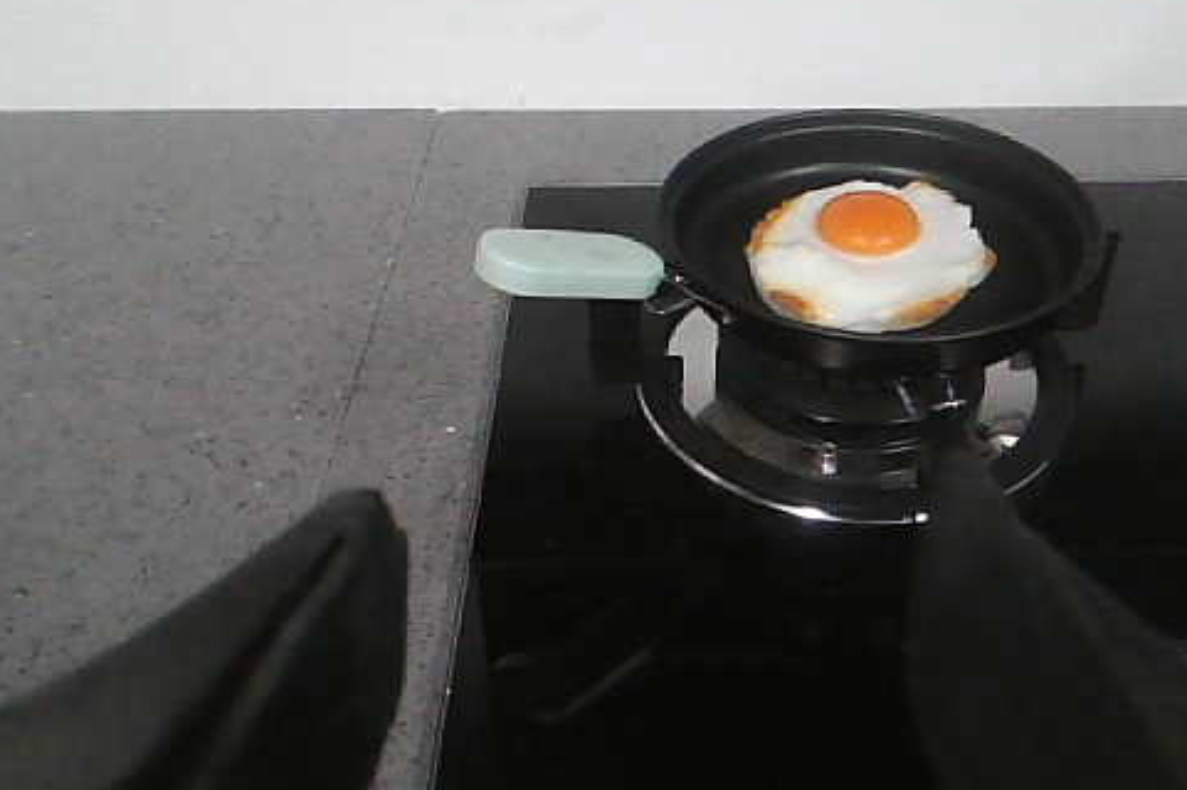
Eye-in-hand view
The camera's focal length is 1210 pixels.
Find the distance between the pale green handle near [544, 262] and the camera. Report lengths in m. I'd say 0.374 m.
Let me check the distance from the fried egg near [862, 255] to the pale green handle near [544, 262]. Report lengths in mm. About 135 mm.
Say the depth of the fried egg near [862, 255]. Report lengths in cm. Around 45.2 cm.
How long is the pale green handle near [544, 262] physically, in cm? Roughly 6.2 cm at its longest.
